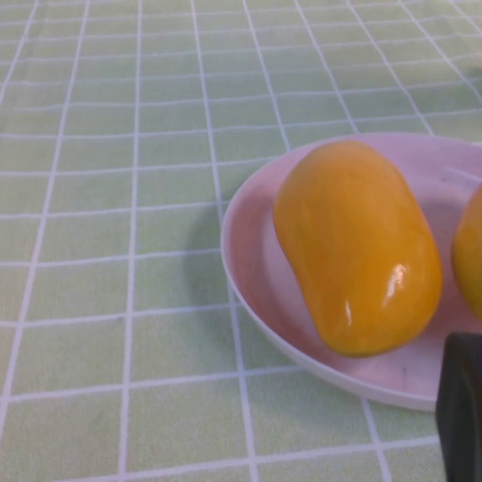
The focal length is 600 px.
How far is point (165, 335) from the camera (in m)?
0.274
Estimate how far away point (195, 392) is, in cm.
25.1
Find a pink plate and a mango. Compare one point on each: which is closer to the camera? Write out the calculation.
Pink plate: pixel (442, 170), depth ≈ 35.7 cm
Mango: pixel (355, 238), depth ≈ 23.6 cm
Compare the depths: 23.6 < 35.7
Closer: mango
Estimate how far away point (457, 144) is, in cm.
35.1
